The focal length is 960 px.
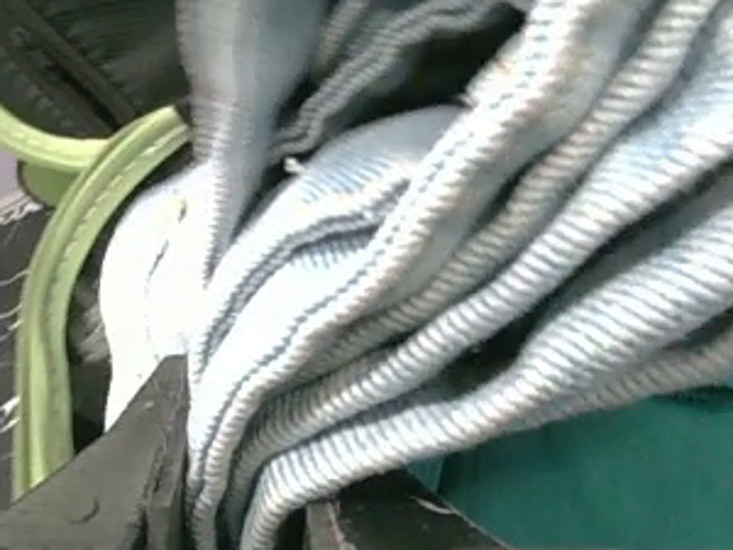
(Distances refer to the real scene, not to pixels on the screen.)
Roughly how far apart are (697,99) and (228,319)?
0.155 feet

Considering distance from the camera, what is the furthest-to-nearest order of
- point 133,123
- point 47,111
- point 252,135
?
point 47,111 > point 133,123 > point 252,135

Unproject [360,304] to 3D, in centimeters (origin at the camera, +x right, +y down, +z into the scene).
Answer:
(-0.1, 0.3, 8.3)

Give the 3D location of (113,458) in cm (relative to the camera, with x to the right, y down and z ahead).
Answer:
(-2.7, 2.0, 9.9)

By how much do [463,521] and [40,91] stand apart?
0.408 metres

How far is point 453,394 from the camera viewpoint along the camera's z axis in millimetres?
86

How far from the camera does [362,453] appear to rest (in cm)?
8.6

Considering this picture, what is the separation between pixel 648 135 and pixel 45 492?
2.46 inches

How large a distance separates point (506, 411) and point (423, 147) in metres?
0.024

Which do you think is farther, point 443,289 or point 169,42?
point 169,42

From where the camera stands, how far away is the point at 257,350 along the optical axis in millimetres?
89

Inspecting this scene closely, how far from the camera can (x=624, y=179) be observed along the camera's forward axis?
3.03 inches

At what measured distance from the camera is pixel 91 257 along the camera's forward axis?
15.82 inches

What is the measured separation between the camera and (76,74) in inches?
17.37

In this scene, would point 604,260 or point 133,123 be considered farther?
point 133,123

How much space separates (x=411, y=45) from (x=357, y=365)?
3.3cm

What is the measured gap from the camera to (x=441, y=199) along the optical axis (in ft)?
0.258

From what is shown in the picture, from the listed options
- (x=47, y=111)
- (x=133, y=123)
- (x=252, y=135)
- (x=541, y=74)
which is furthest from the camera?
(x=47, y=111)

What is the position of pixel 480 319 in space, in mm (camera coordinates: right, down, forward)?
(9, 4, 82)

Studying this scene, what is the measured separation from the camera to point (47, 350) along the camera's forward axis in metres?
0.361

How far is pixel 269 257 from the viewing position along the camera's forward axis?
93mm

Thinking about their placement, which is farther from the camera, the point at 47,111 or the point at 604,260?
the point at 47,111
